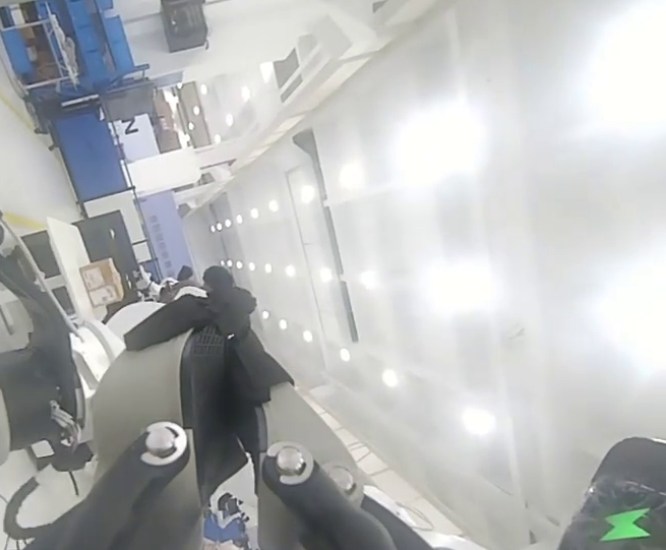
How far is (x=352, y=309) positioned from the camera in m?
7.217

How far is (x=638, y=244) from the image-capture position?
4129 millimetres

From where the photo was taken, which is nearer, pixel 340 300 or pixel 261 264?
pixel 340 300

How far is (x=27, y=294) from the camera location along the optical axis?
0.682 ft

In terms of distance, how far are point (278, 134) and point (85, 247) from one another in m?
5.410

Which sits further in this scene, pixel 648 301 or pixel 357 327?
pixel 357 327

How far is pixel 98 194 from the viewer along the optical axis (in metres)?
6.370

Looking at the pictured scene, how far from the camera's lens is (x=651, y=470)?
0.599m

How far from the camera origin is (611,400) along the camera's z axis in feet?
14.327

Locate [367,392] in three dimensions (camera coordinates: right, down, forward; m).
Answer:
(0.499, 1.900, 7.189)

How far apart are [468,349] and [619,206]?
2.018m

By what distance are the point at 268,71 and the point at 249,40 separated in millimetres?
972

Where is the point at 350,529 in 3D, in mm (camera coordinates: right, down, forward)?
(3, 44, 75)

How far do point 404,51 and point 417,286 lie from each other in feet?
8.684

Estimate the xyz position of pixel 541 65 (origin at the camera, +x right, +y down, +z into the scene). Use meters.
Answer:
(1.644, -1.677, 4.583)

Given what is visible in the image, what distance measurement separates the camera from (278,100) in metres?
7.472

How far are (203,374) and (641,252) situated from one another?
15.147ft

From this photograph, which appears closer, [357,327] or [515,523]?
[515,523]

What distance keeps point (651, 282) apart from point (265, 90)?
5848mm

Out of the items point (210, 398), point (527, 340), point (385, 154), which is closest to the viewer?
point (210, 398)

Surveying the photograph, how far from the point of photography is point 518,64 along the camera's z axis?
4.748 metres

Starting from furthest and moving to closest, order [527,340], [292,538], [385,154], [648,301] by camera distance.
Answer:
[385,154], [527,340], [648,301], [292,538]

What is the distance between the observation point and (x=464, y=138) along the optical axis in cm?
526.0
